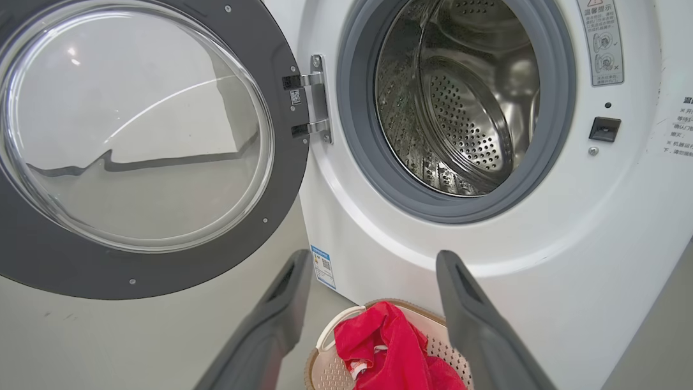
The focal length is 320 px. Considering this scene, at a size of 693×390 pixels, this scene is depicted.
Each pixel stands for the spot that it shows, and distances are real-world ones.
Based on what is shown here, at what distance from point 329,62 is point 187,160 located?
9.61 inches

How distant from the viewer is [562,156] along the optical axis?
0.313 m

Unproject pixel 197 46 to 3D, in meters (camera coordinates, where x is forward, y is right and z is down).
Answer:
(0.388, -0.178, -0.176)

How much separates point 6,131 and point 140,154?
11.7cm

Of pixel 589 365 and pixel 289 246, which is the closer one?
pixel 589 365

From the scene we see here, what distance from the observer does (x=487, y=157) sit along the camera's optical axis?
0.710 meters

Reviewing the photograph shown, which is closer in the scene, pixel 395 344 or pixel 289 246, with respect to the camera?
pixel 395 344

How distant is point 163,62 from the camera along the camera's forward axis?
0.376 m

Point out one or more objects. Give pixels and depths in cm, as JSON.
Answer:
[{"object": "open door", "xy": [128, 138], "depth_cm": 37.9}, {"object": "clothes", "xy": [402, 367], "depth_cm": 43.8}]

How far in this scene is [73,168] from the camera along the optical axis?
352 millimetres

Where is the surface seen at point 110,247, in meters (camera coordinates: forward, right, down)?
(0.387, -0.287, 0.065)

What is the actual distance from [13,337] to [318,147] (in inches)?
35.04

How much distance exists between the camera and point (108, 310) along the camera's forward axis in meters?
0.794

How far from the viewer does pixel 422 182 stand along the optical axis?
0.534 metres

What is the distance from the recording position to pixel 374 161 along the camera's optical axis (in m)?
0.519

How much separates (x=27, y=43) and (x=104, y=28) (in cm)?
6.8

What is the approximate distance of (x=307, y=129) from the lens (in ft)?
1.687

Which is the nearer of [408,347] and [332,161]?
[408,347]
